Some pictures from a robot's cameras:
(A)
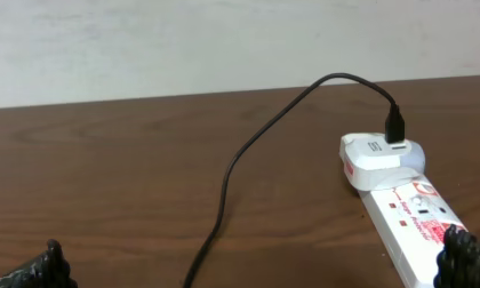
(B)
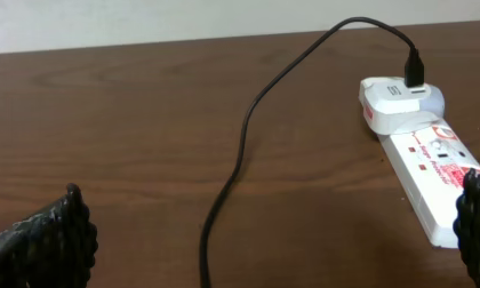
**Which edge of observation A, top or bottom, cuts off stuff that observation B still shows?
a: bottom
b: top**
a

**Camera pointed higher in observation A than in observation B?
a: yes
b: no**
a

